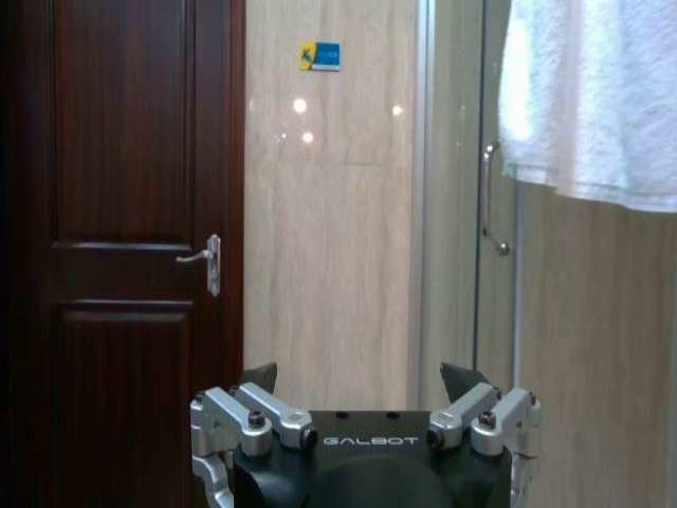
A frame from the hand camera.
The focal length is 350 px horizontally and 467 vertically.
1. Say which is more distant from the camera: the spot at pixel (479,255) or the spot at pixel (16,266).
The spot at pixel (16,266).
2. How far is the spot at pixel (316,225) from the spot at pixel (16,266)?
96.4 cm.
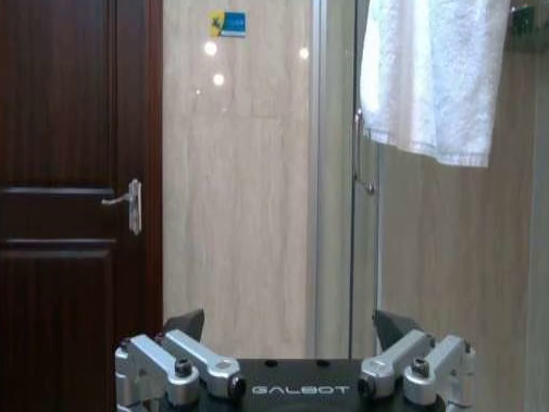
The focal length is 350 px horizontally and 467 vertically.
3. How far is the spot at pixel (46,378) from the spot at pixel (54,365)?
4.8 cm.
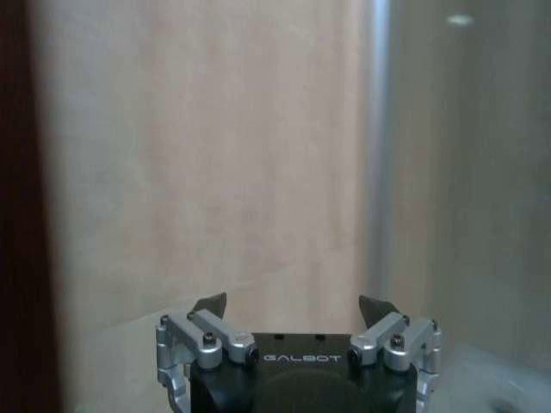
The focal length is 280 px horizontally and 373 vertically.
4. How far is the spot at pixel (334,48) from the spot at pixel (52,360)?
51.2 cm.
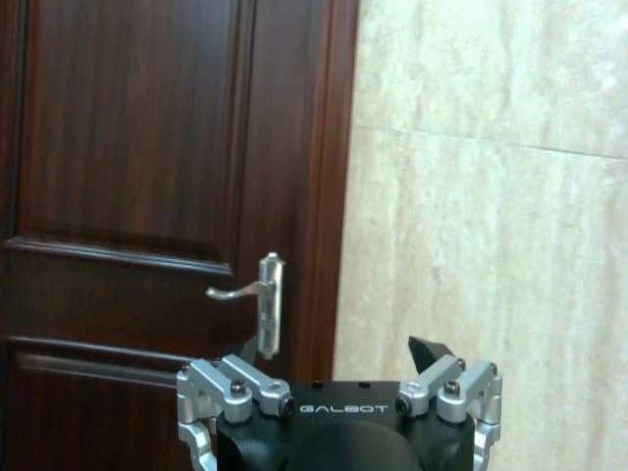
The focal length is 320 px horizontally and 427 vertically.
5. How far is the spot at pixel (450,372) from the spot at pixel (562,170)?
49.5 cm.
